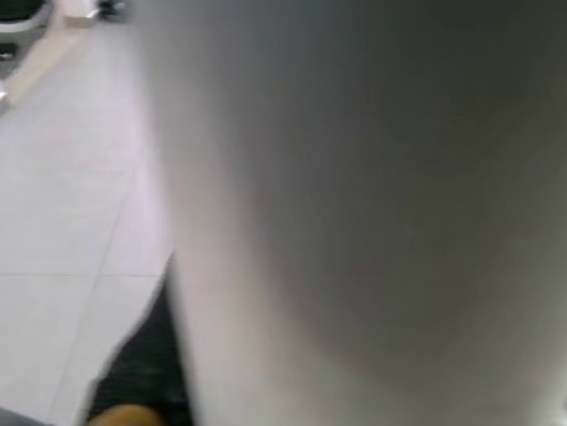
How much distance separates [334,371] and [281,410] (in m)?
0.010

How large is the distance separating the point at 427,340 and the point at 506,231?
0.014 metres

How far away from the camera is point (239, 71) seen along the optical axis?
0.196 ft

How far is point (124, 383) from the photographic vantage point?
6.7 centimetres

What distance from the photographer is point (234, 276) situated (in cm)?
5.6

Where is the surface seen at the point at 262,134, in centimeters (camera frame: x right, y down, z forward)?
(-0.3, -1.1, 6.1)

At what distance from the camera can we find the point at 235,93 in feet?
0.197

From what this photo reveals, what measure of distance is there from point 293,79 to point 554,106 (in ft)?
0.105

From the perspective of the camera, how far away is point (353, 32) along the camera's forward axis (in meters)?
0.058

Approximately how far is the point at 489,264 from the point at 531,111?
0.015m

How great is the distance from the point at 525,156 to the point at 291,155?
0.031 metres

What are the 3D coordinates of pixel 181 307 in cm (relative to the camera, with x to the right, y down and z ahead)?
(-1.4, 1.3, 6.1)

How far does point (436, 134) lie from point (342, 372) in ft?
0.091

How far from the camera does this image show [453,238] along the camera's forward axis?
45mm

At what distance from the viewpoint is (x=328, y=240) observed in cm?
6.1

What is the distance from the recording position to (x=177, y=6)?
6.0cm

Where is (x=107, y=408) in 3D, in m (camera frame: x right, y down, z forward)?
(-0.026, 0.028, 0.062)

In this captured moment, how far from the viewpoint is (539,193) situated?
4.4 centimetres
